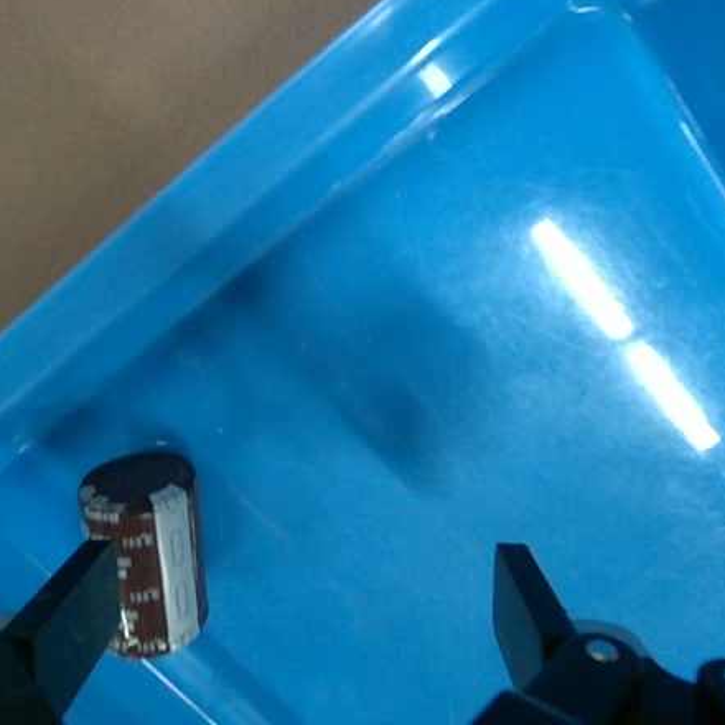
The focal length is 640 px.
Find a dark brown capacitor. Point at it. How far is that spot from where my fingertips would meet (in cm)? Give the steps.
Where the fingertips would meet: at (306, 578), depth ~ 16.4 cm
Dark brown capacitor: at (145, 552), depth ~ 15.6 cm
Forward = object depth - fingertip depth = 15.6 - 16.4 = -0.8 cm
Right of the fingertips ~ -3.9 cm
Down from the fingertips ~ -0.9 cm
Total distance = sqrt(forward**2 + right**2 + down**2) = sqrt((-0.8)**2 + (-3.9)**2 + (-0.9)**2) = 4.1 cm
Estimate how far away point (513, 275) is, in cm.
15.9
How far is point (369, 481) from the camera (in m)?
0.18
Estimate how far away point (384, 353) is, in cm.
16.6
